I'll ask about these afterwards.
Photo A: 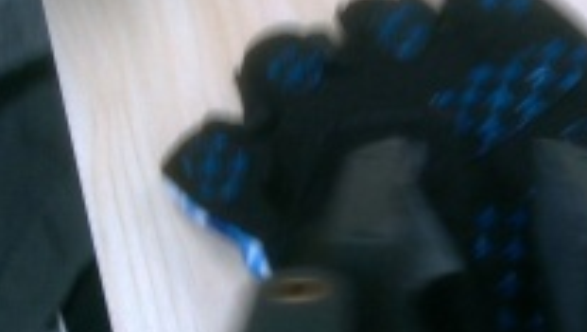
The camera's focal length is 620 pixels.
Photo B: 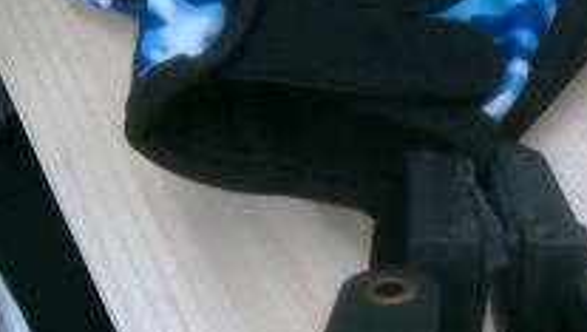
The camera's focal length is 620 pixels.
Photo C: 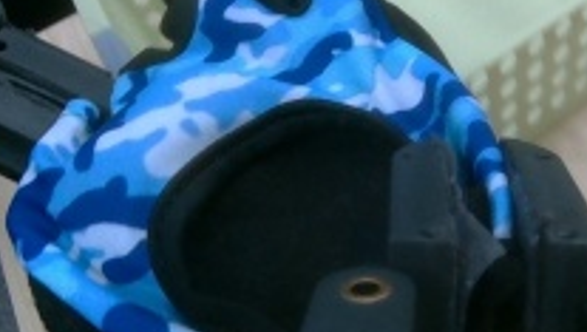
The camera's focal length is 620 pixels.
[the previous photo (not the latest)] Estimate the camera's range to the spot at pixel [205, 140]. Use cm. It's roughly 9.9 centimetres from the lens.
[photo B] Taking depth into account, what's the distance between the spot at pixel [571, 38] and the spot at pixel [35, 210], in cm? Approximately 20.4 centimetres.
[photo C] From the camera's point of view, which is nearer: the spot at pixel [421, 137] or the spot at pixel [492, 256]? Closer: the spot at pixel [492, 256]
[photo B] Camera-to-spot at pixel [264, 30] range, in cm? I'd estimate 9.6 centimetres.
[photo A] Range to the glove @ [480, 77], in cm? The camera is 12.5 centimetres from the glove @ [480, 77].
